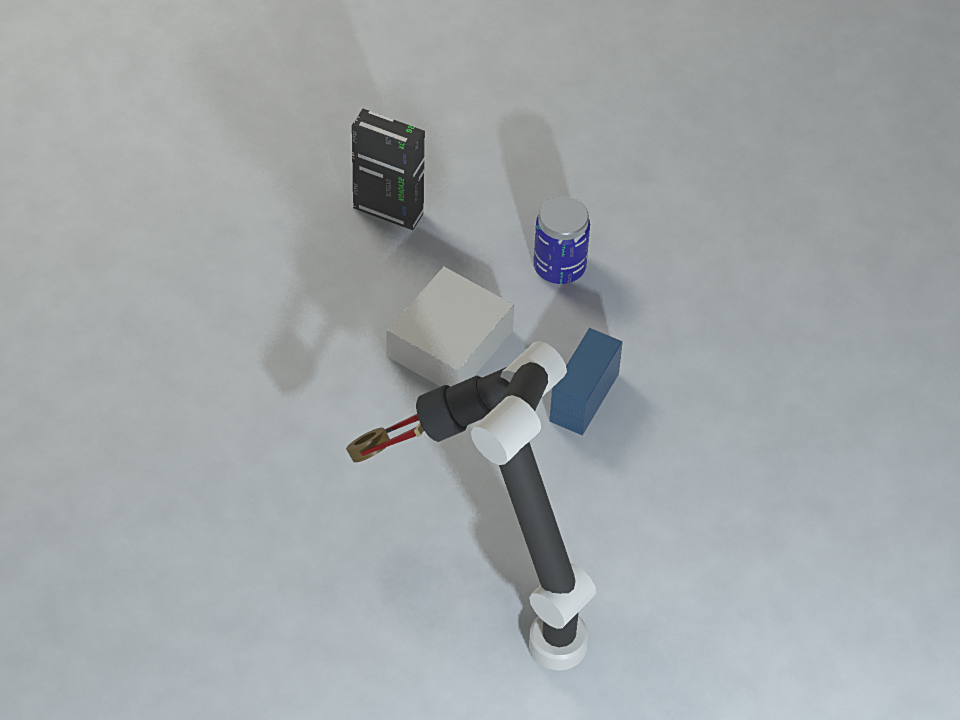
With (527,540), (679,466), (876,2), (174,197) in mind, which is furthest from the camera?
(876,2)

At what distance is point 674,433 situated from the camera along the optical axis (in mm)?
3704

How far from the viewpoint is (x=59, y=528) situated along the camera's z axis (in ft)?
11.77

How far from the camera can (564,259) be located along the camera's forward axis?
380.1cm

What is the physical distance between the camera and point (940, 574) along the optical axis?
11.749ft

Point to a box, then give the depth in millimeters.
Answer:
(450, 329), 3724 millimeters

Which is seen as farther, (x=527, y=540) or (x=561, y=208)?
(x=561, y=208)

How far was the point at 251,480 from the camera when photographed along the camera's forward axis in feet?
11.94

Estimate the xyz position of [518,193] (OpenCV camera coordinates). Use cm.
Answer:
(5.6, -24.0, 395.0)

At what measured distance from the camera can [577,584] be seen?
11.093ft

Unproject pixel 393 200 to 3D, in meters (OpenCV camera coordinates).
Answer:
(-0.122, -0.225, 3.869)

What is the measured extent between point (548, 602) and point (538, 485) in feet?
0.58

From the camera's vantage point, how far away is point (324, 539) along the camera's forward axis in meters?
3.59

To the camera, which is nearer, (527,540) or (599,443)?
(527,540)

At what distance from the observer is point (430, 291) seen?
12.343ft

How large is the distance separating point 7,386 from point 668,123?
104.6cm

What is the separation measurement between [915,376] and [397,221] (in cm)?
76.2

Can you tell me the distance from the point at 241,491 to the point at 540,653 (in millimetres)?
471

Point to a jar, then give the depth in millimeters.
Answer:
(561,240), 3774 millimeters
